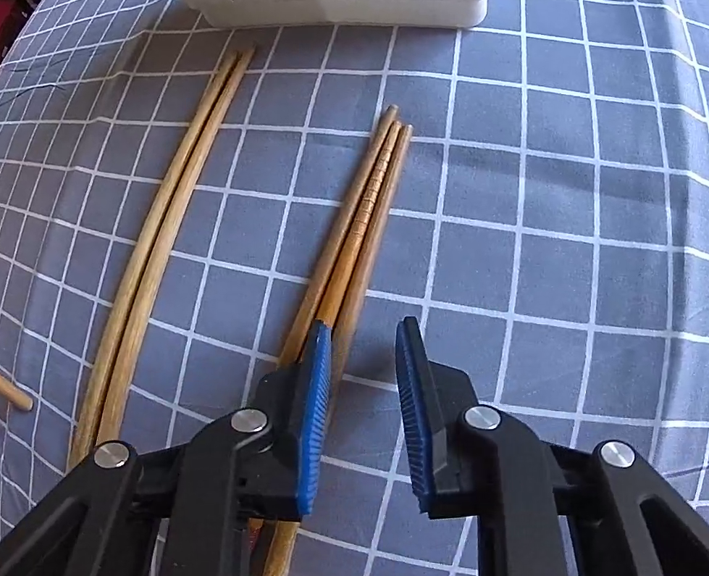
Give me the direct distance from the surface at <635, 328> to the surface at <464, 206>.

0.069 meters.

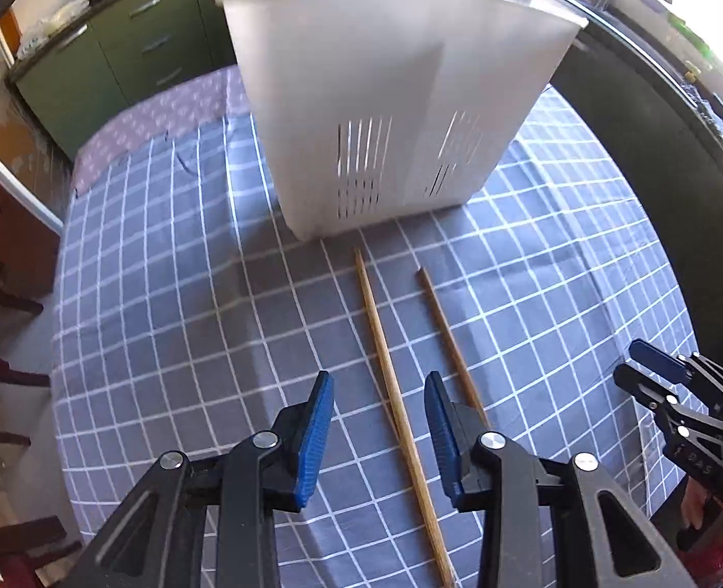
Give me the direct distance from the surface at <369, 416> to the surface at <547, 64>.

0.203 meters.

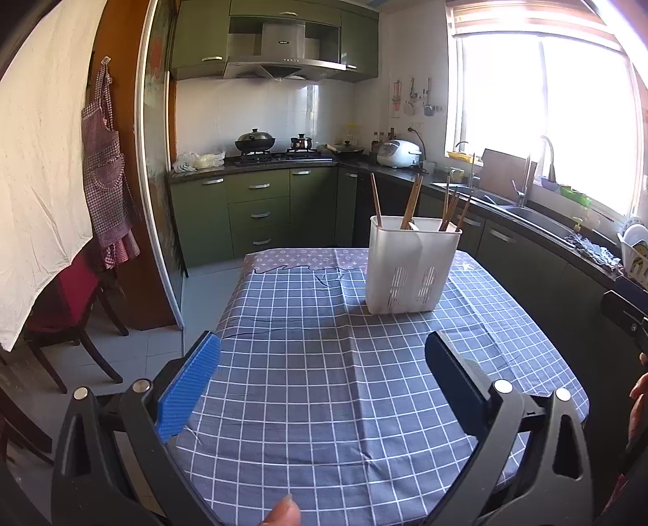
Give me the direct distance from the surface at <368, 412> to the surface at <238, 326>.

0.242 meters.

